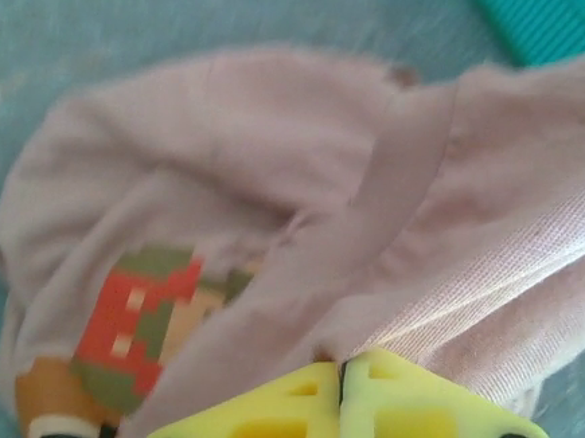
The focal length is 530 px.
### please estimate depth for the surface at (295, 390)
about 77mm

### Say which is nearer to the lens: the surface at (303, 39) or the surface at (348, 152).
the surface at (348, 152)

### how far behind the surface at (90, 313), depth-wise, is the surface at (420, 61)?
about 240mm

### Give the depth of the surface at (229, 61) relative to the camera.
about 332mm

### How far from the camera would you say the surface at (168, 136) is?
about 291mm

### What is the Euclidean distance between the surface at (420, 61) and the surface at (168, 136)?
about 288mm

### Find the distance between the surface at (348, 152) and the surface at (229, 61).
about 96mm

